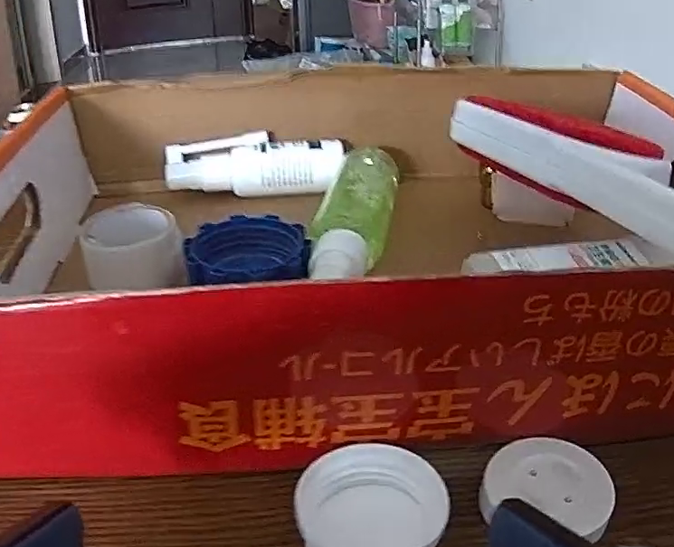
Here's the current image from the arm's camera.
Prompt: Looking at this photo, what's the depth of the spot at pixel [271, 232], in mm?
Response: approx. 300 millimetres

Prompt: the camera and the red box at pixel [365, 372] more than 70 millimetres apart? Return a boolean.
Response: true

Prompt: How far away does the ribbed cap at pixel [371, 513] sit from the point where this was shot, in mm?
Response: approx. 169 millimetres

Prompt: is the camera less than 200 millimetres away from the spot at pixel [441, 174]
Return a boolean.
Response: false

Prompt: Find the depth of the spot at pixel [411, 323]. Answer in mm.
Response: approx. 171 millimetres

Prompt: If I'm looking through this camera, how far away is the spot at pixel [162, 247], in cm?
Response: approx. 28.3 centimetres

